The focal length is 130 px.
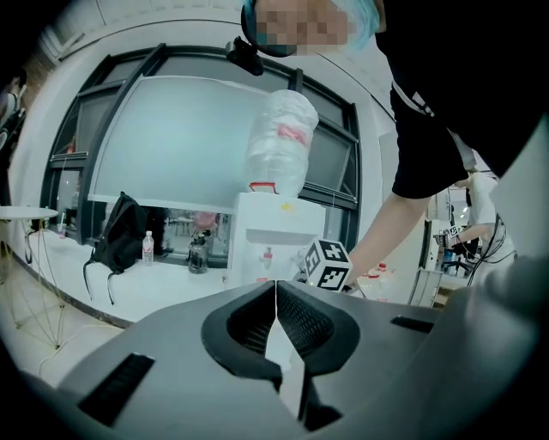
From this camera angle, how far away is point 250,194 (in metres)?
0.37

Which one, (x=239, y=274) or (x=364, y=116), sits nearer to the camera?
(x=239, y=274)

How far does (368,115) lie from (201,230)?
232.9cm

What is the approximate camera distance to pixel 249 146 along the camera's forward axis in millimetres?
473

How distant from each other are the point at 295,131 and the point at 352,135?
1502 mm

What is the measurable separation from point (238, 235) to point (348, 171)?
5.288 feet

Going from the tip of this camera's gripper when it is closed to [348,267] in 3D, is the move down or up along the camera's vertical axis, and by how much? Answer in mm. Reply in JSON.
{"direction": "down", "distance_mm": 32}

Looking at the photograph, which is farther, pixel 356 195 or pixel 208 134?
pixel 356 195

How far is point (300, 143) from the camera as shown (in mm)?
457

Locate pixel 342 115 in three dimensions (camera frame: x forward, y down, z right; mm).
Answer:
(1471, -1496, 973)

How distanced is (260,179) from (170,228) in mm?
1001

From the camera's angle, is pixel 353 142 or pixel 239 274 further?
pixel 353 142

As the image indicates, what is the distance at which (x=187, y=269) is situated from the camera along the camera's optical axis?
771mm

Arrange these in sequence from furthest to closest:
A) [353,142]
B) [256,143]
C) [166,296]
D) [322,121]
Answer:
[353,142], [322,121], [166,296], [256,143]

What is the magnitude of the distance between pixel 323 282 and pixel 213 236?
3.525 feet

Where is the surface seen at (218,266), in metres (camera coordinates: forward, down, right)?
(0.893, 0.367, -0.433)

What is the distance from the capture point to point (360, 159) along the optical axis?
1.34 meters

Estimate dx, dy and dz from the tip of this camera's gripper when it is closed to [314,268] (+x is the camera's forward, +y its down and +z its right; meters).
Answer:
(0.100, 0.034, 0.059)

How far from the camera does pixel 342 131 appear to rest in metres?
1.31

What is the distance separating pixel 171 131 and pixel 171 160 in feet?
0.86

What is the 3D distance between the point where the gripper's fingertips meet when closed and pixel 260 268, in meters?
0.33

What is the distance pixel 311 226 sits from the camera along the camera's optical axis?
1.498 feet

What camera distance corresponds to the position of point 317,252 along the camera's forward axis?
216 mm

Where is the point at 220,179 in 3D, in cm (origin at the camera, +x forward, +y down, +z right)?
(100.9, -32.5, -45.9)

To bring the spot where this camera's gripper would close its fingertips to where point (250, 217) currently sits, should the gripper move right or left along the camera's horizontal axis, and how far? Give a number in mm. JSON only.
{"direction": "left", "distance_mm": 81}

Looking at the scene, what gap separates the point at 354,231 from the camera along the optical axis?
136.3cm

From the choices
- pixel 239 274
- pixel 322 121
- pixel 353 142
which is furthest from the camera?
pixel 353 142
